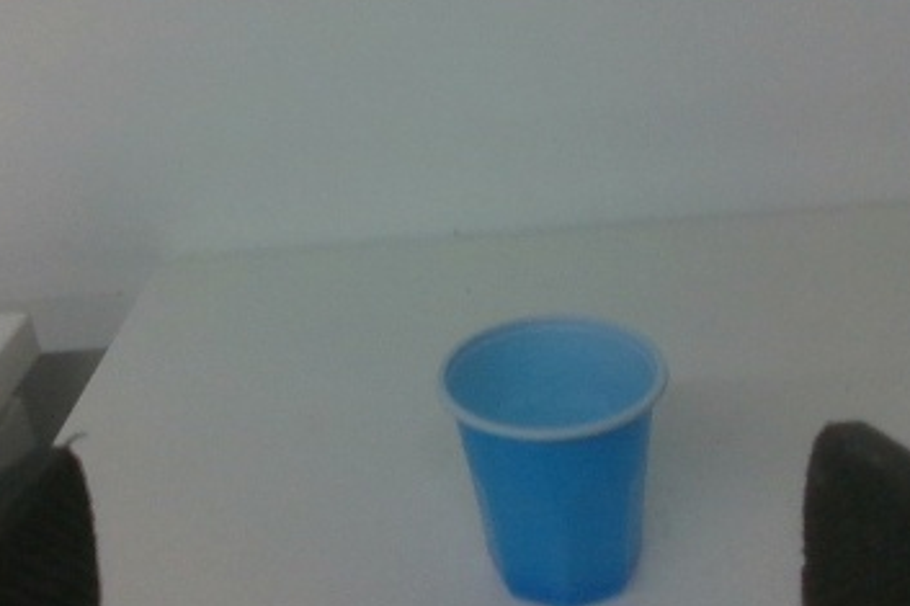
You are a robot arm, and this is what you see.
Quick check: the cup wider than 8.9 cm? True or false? False
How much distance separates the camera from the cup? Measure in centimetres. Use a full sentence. Seen from the camera, the cup lies at a depth of 33.9 cm.
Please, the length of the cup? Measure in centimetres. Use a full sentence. Tip to tip, the cup measures about 9.1 cm.
